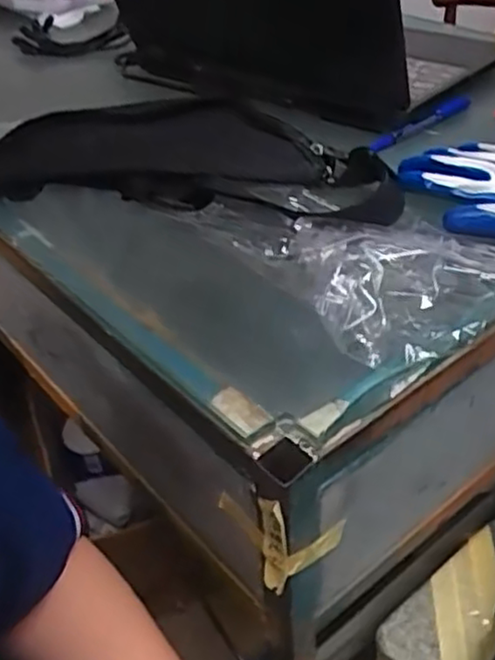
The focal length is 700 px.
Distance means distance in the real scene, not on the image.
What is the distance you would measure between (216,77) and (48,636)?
56.7cm

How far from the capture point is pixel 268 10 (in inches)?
26.42

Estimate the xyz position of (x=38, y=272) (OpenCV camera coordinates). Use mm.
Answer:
(-156, -43, 526)

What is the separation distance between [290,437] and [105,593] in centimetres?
14.9

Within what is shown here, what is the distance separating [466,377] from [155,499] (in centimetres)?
26.1

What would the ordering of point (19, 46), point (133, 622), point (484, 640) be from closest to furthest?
1. point (133, 622)
2. point (484, 640)
3. point (19, 46)

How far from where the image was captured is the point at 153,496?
0.546 meters

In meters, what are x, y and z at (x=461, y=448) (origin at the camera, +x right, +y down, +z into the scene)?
(0.153, 0.085, 0.493)

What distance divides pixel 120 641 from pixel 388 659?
224mm

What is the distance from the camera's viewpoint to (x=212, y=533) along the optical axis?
0.473 metres

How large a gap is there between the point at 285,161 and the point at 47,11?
22.99 inches

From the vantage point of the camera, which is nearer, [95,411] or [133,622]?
[133,622]

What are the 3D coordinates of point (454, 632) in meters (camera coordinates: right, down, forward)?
(0.158, 0.232, 0.521)

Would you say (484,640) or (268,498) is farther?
(484,640)

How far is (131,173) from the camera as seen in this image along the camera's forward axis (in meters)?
0.559

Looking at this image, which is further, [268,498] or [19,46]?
[19,46]

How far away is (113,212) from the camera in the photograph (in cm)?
55.9

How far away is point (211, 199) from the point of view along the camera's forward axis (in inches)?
20.64

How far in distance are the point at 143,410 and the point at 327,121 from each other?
1.154 ft

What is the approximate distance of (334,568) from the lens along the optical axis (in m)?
0.440

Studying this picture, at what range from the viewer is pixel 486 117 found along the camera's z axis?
65.3cm

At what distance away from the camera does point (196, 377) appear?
1.332 ft

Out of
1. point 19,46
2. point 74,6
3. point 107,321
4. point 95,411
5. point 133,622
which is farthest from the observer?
point 74,6
